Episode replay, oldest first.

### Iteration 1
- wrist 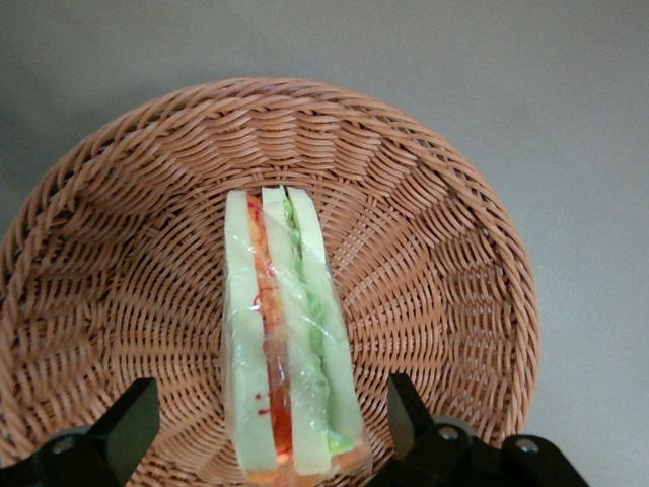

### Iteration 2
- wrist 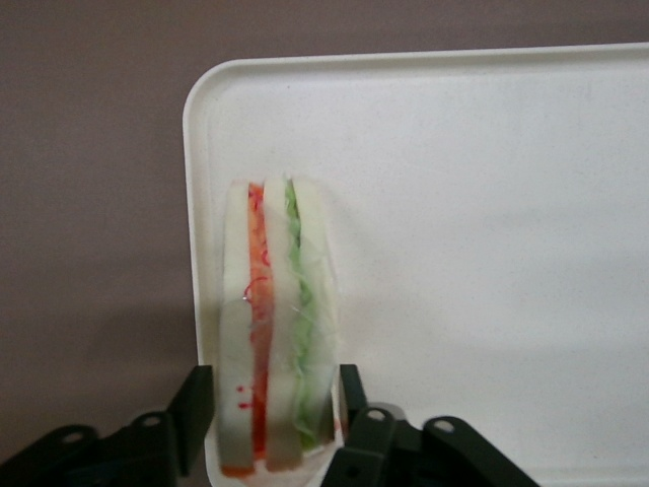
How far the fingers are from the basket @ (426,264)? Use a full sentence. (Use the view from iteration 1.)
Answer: The straight-line distance between the gripper tips and the basket @ (426,264) is 122 mm.
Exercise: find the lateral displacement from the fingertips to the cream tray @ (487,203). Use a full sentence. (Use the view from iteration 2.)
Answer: I need to move sideways to line up with the cream tray @ (487,203), and the move is 106 mm to the right.
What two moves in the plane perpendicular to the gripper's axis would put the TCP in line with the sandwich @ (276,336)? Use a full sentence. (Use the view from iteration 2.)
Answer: The gripper is lined up with the sandwich @ (276,336) once it moves 9 mm to the left and 15 mm up.
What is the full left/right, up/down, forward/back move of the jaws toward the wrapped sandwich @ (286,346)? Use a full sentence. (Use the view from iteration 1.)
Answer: Relative to the jaws and in their own frame, the wrapped sandwich @ (286,346) is 4 mm to the left, 16 mm up and 8 mm back.
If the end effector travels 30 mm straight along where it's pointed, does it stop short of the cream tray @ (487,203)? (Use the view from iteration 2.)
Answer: yep
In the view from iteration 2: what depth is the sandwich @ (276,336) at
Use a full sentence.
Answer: The camera sees the sandwich @ (276,336) at a depth of 167 mm.
